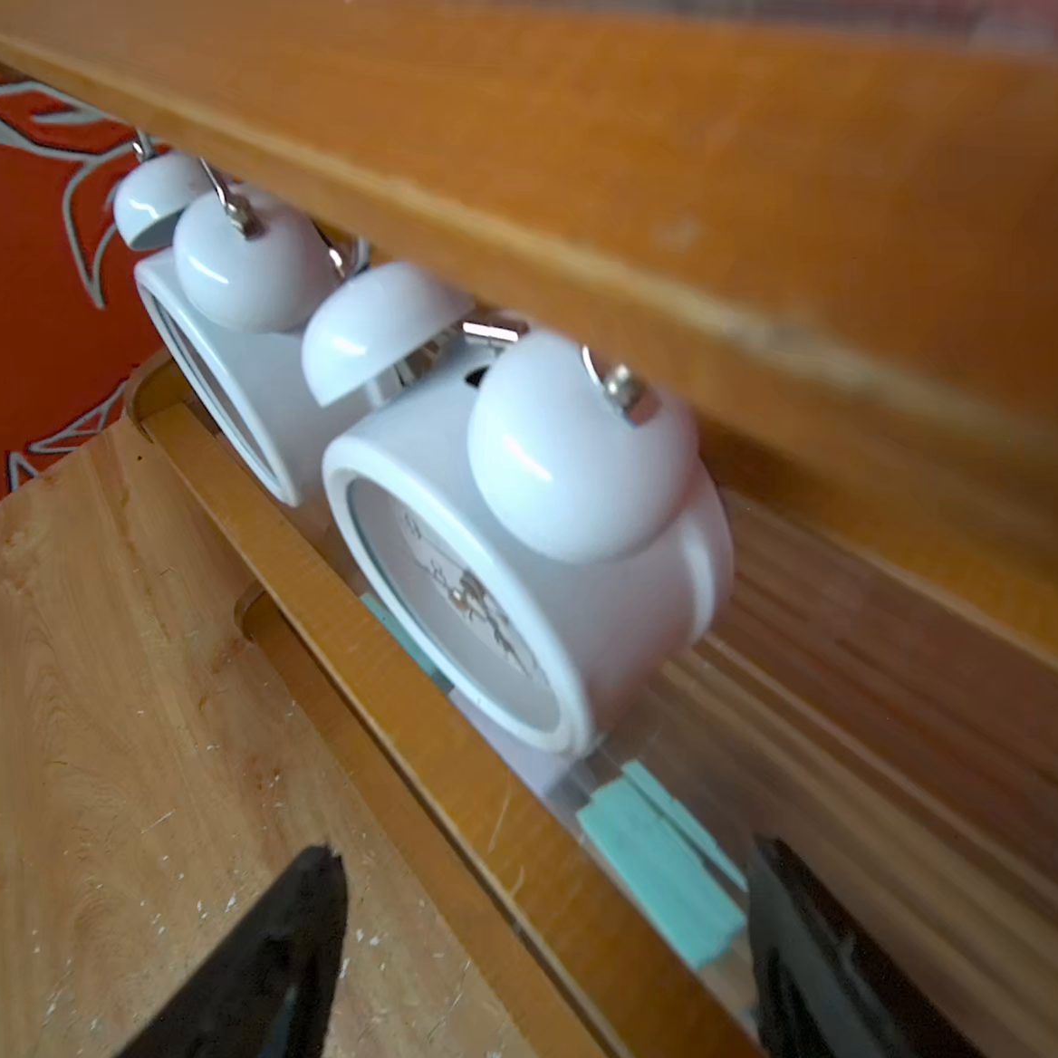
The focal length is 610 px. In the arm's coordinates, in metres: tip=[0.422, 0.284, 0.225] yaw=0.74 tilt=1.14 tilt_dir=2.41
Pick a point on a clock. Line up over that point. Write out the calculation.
Clock: at (244, 368)
Going straight down, the gripper lands at: (593, 925)
Offset right in the picture: about -0.080 m
Offset up in the picture: about 0.112 m
Picture right, in the arm's axes = (cos(yaw), sin(yaw)) = (cos(0.74), sin(0.74)) = (0.738, 0.674)
Picture up, in the arm's axes = (-sin(yaw), cos(yaw)) = (-0.674, 0.738)
Move = offset right * picture right + offset up * picture up = -0.080 * (0.738, 0.674) + 0.112 * (-0.674, 0.738) = (-0.135, 0.029) m
New position = tip + move = (0.422, 0.284) + (-0.135, 0.029) = (0.287, 0.313) m
Length of the move = sqrt((-0.135)^2 + 0.029^2) = 0.138 m
Lined up to begin with (within 0.02 m)? 0.138 >= 0.02, so no
